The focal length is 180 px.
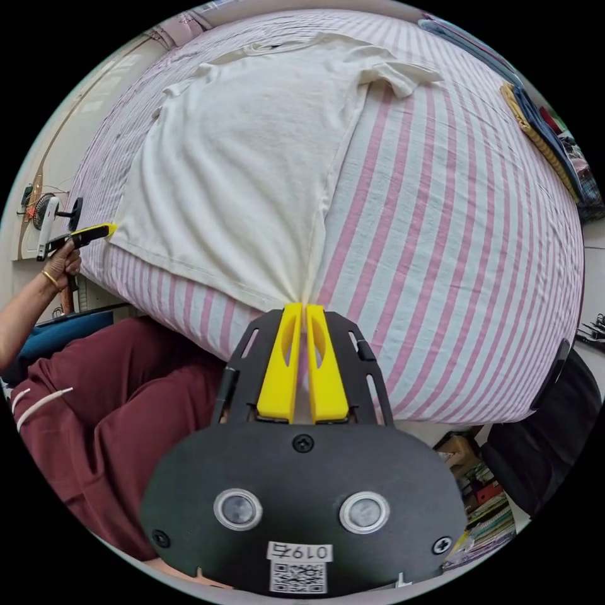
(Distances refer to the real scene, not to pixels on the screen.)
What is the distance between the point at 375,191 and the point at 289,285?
0.457 feet

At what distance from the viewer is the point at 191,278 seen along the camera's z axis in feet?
0.64

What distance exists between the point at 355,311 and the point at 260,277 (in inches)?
4.15

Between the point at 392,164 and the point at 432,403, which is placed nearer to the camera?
the point at 392,164

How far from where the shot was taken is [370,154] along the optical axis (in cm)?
15.0

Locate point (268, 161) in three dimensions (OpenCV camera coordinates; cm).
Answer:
(-4.2, -16.8, 16.3)

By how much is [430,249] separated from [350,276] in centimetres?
9.6

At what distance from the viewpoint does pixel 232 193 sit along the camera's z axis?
175 mm

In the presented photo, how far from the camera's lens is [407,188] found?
15.1 centimetres

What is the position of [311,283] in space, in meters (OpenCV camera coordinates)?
(0.007, -0.023, 0.178)

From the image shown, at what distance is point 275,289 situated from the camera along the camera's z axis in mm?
183

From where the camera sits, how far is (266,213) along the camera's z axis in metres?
0.18

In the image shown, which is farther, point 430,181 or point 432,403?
point 432,403

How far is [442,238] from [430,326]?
0.324ft

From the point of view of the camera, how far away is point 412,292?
0.542ft

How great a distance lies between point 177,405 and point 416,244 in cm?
39.3

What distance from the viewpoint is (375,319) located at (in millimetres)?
173

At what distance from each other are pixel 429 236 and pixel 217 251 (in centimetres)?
24.1

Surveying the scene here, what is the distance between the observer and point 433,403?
6.70 inches

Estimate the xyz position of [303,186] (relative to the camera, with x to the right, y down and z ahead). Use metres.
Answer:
(-0.001, -0.131, 0.168)
